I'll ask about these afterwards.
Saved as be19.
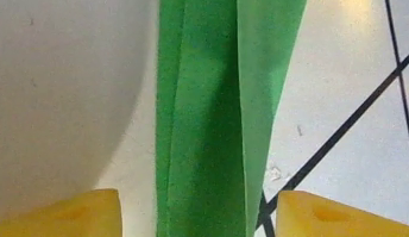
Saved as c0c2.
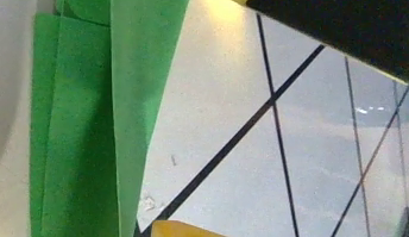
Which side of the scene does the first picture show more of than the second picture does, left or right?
left
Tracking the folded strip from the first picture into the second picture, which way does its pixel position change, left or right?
left
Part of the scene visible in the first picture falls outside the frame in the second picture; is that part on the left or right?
left
